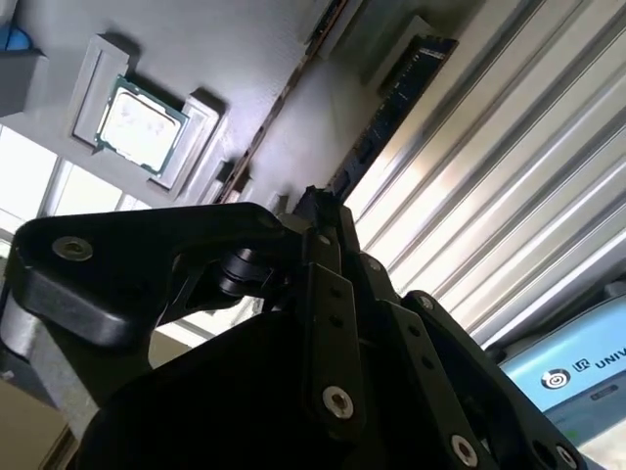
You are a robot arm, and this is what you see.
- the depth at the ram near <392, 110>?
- Close to 154 millimetres.
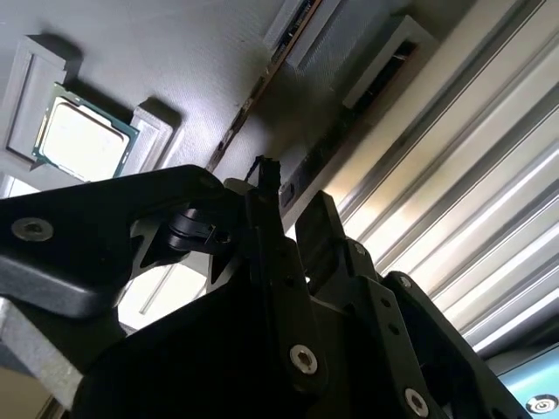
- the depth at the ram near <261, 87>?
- Close to 149 millimetres.
